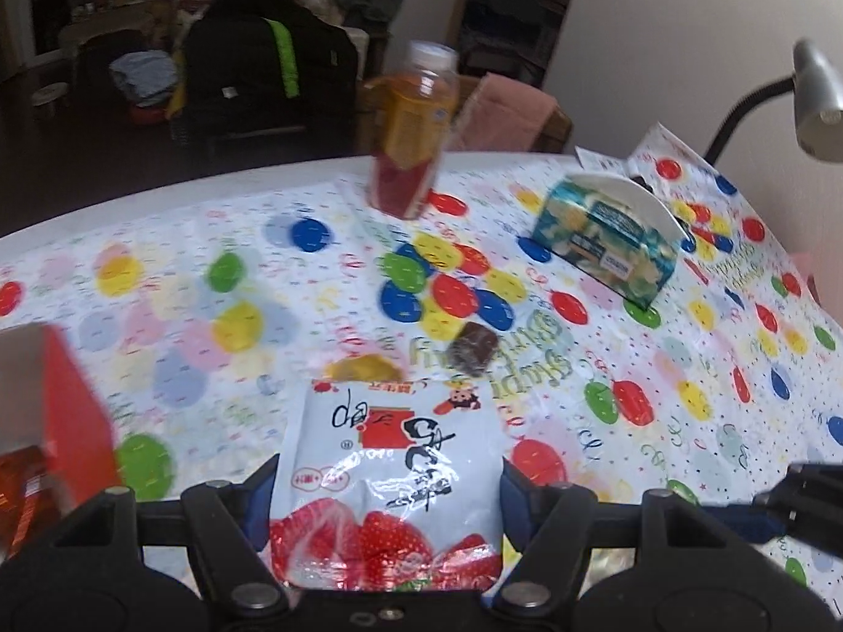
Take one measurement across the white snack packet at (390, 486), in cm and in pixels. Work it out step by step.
Actual size ≈ 6.3 cm
Opposite edges: (274, 484), (498, 488)
Apparent size = √((498 − 274)² + (488 − 484)²) = 224 px
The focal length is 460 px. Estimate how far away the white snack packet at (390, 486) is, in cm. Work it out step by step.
Depth = focal length × actual size ÷ apparent size = 460 × 6.3 ÷ 224 = 12.9 cm
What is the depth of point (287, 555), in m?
0.111
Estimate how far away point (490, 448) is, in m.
0.133
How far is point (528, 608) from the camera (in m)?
0.055
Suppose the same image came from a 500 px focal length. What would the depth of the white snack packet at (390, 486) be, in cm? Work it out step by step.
Depth = focal length × actual size ÷ apparent size = 500 × 6.3 ÷ 224 = 14.1 cm
